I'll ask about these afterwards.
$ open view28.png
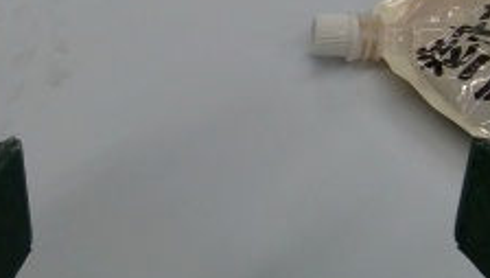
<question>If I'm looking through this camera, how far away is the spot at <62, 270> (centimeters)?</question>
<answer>16.3 cm</answer>
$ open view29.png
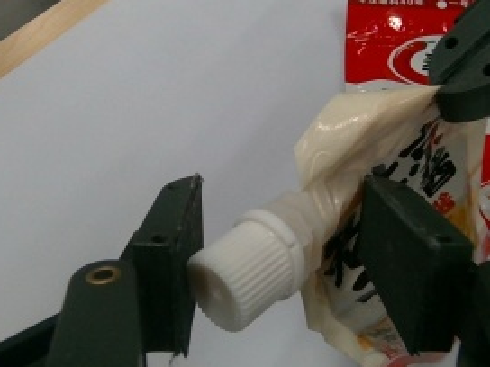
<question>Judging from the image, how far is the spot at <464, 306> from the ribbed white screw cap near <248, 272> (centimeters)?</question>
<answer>4.2 cm</answer>
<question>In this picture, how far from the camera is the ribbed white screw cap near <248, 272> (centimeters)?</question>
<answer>8.6 cm</answer>
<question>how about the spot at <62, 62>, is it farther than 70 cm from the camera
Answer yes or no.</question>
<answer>No</answer>
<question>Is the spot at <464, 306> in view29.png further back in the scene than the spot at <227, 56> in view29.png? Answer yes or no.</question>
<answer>No</answer>
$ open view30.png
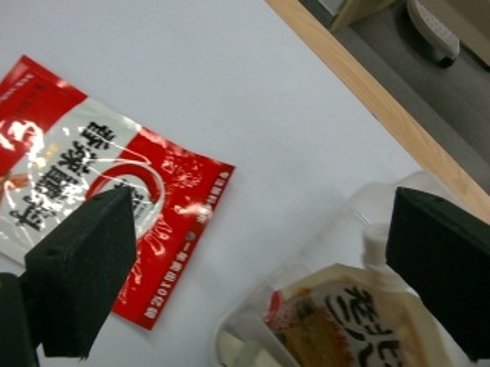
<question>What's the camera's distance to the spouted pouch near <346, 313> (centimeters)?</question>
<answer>18.6 cm</answer>
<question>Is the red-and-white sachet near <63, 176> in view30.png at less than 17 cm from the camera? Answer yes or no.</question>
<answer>No</answer>
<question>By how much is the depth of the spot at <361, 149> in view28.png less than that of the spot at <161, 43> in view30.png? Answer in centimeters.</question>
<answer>19.7 cm</answer>
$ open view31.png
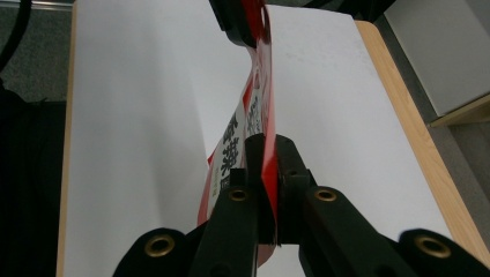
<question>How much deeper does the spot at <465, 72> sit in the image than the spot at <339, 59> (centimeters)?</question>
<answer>72.6 cm</answer>
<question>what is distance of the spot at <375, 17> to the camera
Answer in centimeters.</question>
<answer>133.0 cm</answer>
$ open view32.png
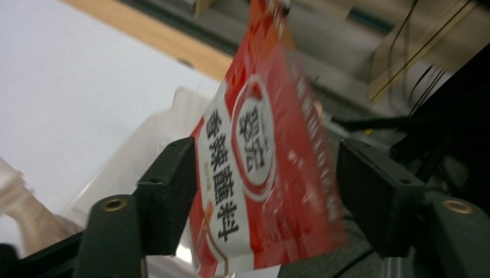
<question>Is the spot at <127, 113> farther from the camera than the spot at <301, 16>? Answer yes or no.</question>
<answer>No</answer>
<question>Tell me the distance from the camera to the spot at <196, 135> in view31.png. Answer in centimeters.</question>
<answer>32.6 cm</answer>
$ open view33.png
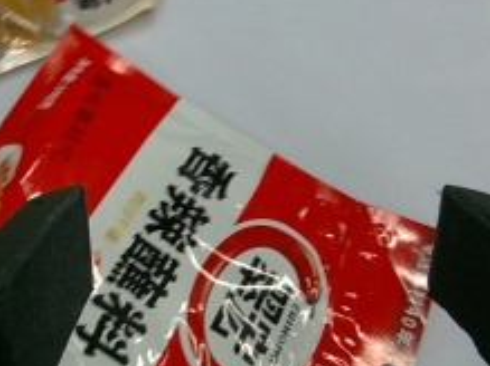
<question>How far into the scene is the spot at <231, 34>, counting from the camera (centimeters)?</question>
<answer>29.7 cm</answer>
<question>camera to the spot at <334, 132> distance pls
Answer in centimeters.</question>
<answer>28.5 cm</answer>
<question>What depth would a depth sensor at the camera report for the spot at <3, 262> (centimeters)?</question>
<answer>6.8 cm</answer>
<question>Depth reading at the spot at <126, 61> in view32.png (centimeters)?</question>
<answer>37.5 cm</answer>
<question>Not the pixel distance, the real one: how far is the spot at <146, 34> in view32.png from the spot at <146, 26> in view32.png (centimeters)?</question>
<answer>2.9 cm</answer>
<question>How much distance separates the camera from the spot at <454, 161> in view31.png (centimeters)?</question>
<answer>130.8 cm</answer>
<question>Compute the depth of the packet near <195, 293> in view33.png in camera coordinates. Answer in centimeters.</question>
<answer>21.8 cm</answer>
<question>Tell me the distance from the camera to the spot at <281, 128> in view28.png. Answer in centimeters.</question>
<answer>19.2 cm</answer>
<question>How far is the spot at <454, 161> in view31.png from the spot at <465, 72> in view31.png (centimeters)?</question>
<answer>45.5 cm</answer>
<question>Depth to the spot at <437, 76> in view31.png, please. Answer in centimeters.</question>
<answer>130.2 cm</answer>
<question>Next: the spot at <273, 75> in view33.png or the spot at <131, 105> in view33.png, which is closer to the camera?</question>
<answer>The spot at <131, 105> in view33.png</answer>
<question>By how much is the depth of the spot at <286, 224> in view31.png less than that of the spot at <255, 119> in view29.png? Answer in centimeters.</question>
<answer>21.3 cm</answer>
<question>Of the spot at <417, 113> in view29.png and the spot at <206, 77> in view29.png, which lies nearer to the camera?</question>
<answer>The spot at <417, 113> in view29.png</answer>
